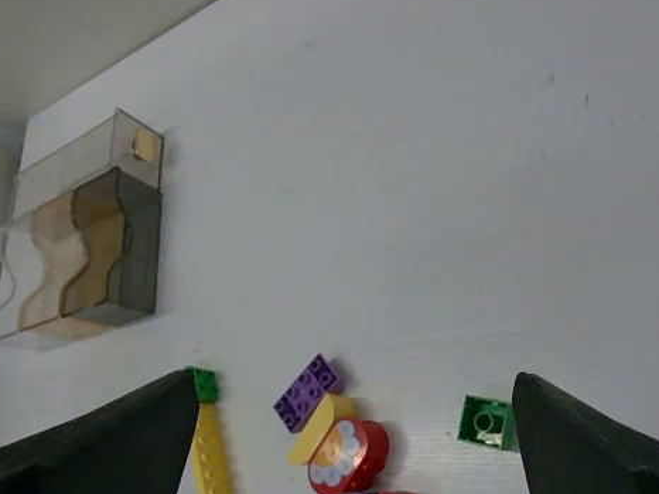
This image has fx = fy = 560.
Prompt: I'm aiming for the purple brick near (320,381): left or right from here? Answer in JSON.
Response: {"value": "left"}

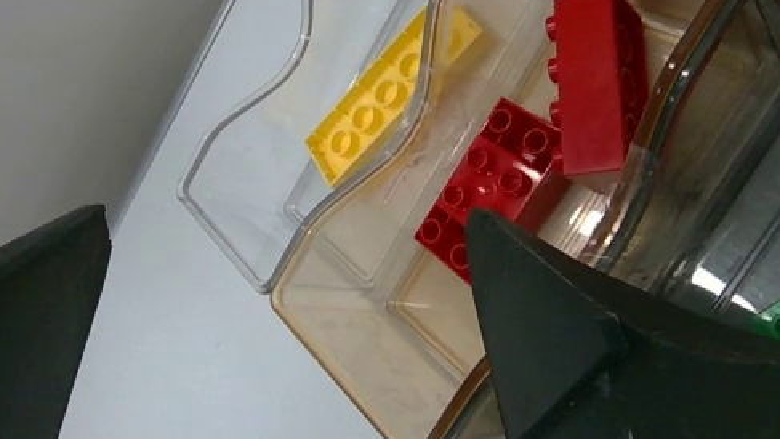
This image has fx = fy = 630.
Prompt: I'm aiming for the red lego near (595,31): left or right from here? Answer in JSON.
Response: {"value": "right"}

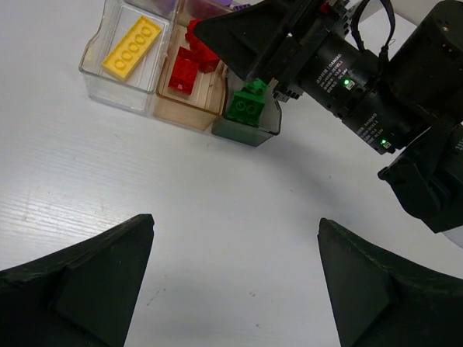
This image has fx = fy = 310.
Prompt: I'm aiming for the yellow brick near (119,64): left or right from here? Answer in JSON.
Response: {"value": "left"}

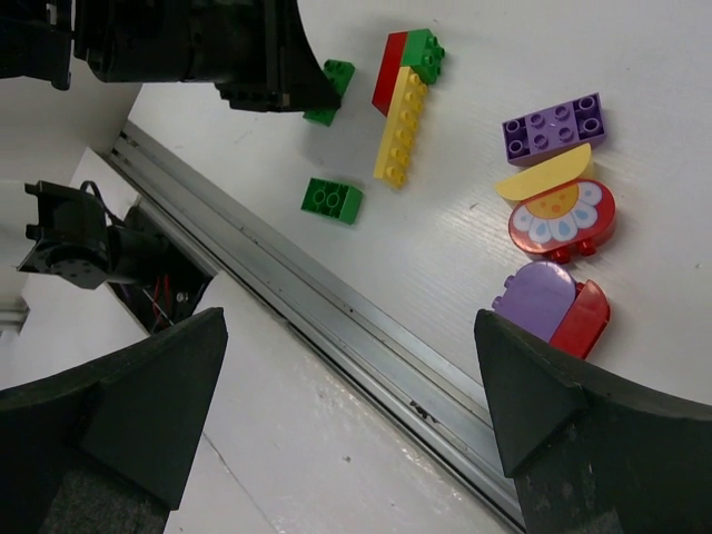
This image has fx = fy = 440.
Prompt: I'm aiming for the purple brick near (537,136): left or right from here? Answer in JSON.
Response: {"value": "right"}

